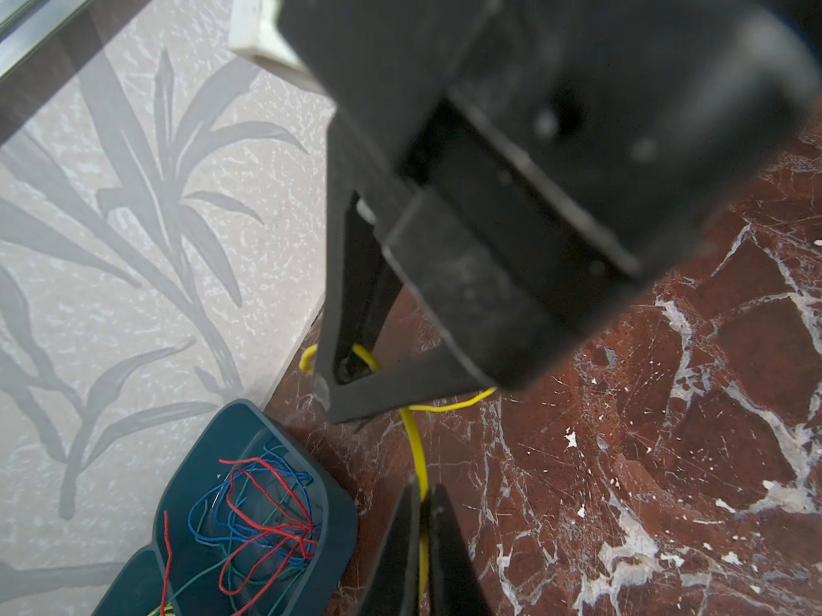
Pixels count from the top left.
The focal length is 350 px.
From the hand's current position, the blue two-part bin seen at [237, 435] is to the left.
The forward offset of the blue two-part bin from the gripper's fingertips along the tool axis is 27.3 cm.
